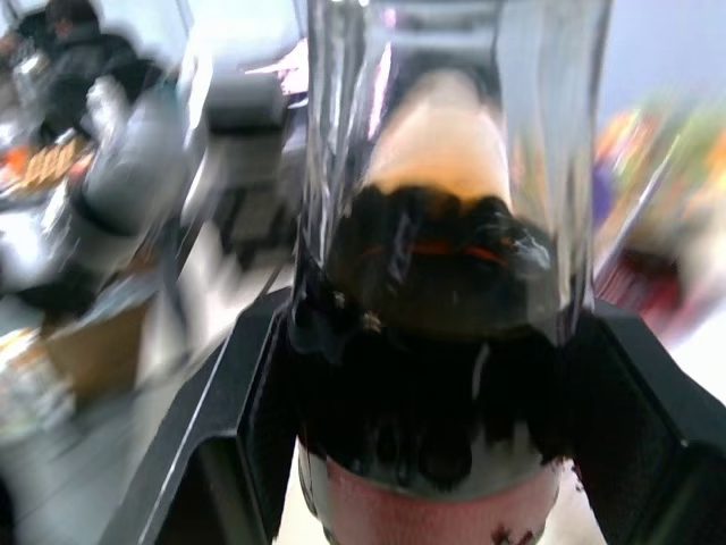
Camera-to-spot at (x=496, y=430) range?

2.5 inches

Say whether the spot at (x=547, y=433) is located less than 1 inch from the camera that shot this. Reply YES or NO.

NO

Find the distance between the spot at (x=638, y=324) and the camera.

2.9 inches

